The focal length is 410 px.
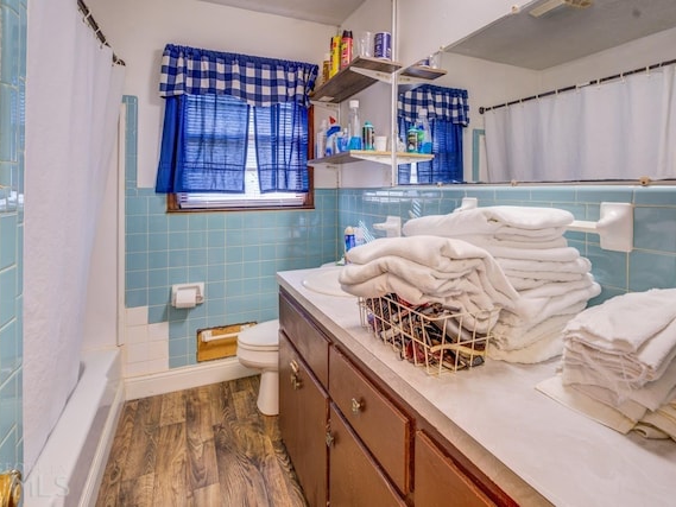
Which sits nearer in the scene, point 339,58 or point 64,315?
point 64,315

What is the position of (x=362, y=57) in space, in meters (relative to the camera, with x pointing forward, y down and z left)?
(1.82, -0.88, -0.11)

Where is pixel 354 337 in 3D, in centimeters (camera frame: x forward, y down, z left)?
(100, 21, -4)

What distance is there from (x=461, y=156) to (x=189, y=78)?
5.35 feet

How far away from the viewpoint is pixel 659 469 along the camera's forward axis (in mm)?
504

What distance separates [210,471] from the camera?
1756 millimetres

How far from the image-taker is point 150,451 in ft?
6.25

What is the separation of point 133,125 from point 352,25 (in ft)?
4.60

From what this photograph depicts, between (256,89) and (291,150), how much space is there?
40 centimetres

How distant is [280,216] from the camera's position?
8.64 feet

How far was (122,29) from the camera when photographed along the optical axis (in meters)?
2.23

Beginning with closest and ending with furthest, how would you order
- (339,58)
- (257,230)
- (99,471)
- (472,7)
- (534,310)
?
(534,310), (472,7), (99,471), (339,58), (257,230)

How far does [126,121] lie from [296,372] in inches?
67.0

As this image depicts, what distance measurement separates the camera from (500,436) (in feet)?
1.89

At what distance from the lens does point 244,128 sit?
2454 millimetres

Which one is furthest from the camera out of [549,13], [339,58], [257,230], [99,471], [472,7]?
[257,230]

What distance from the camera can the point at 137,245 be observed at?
2339 mm

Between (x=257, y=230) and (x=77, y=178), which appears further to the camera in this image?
(x=257, y=230)

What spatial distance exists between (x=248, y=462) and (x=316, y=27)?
8.24ft

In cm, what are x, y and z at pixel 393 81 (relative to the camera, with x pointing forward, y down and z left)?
(187, -80, -26)

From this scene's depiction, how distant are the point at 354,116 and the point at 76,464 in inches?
73.5

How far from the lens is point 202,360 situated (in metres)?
2.55

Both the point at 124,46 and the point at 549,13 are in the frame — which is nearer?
the point at 549,13
